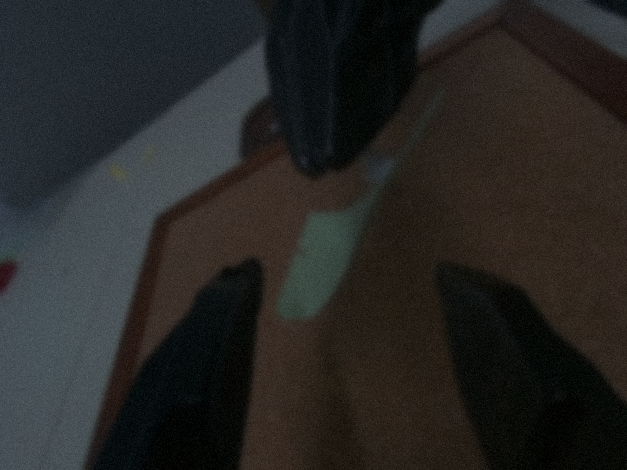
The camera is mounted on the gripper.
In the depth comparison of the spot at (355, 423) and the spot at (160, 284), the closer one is the spot at (355, 423).
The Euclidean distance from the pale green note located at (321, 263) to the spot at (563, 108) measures 0.122 meters.
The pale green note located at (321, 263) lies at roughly 0.191 meters from the camera.
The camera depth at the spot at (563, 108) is 0.166 meters.
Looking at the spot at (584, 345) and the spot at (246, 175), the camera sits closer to the spot at (584, 345).
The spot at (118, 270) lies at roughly 0.346 meters from the camera.
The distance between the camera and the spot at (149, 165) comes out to 0.472 meters.
